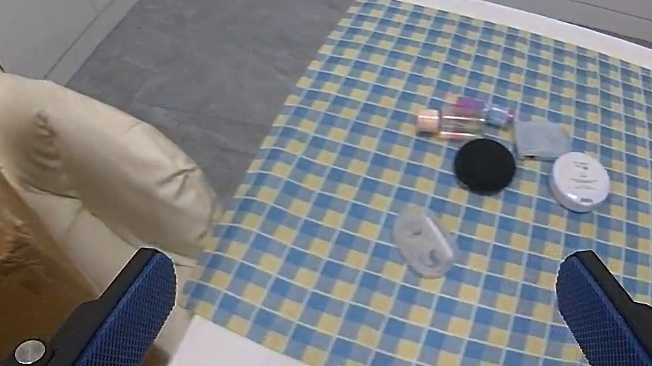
Was the camera aimed too far left to have the black round puff centred?
Yes
If this photo were flipped horizontally, which side would the grey pouch be on, right or left?
Left
